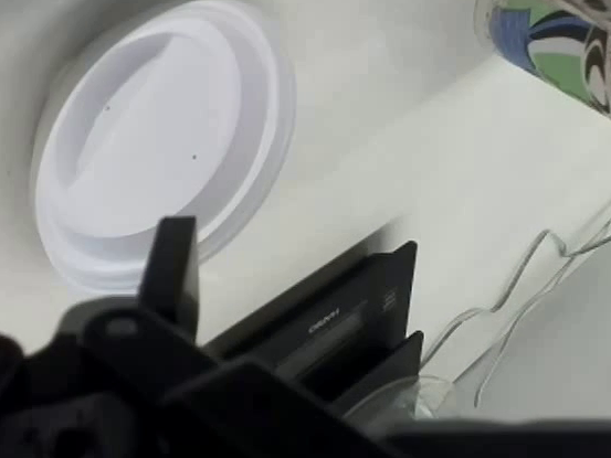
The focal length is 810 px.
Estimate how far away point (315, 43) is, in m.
0.28
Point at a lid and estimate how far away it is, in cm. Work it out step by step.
Location: (170, 128)
Edge pixels: (52, 260), (277, 36)
Size in the image = √((277 - 52)² + (260 - 36)²) = 317 px
Actual size ≈ 9.6 cm
Distance from the camera = focal length · actual size / size in the image = 810 · 9.6 / 317 = 24.5 cm
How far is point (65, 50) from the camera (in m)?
0.22
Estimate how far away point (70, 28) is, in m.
0.21
